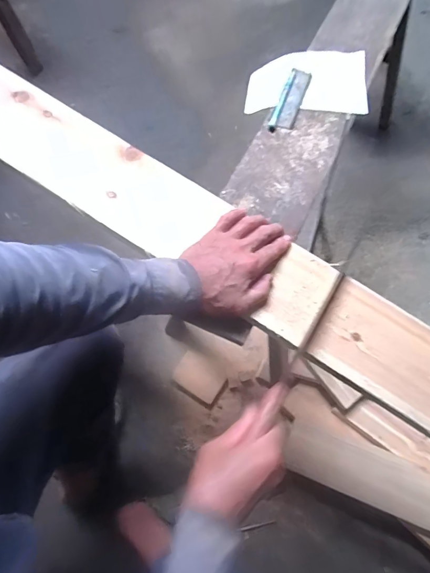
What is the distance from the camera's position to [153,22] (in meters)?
1.430

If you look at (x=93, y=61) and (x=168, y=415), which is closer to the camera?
(x=168, y=415)

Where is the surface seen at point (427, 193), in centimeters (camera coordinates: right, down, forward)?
(67.8, -29.2, 121.5)

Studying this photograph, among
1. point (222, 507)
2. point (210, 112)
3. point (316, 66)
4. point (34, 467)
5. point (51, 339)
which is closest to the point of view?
point (222, 507)

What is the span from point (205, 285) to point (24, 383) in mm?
255

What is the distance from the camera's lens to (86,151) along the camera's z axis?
71.5 cm

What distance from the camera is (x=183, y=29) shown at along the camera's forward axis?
4.667ft

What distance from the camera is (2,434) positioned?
17.26 inches

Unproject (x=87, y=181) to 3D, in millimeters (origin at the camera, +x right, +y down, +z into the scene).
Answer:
(-260, -210, 778)

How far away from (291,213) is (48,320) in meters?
0.379

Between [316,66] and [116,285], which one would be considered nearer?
[116,285]

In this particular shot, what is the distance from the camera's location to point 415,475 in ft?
2.607

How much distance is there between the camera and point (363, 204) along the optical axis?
1.203 meters

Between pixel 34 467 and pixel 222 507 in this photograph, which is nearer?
pixel 222 507

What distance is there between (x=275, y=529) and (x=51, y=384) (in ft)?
2.129

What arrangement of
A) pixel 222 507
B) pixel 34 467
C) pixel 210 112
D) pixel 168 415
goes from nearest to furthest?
pixel 222 507 → pixel 34 467 → pixel 168 415 → pixel 210 112

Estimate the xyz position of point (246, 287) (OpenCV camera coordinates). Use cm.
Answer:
(3.7, 0.3, 44.6)

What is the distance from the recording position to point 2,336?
313 millimetres

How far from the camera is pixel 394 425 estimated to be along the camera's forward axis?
0.871 metres

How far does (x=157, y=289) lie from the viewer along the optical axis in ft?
1.295

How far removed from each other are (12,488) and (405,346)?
1.717ft

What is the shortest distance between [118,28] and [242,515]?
1612 millimetres

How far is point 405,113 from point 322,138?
0.946 meters
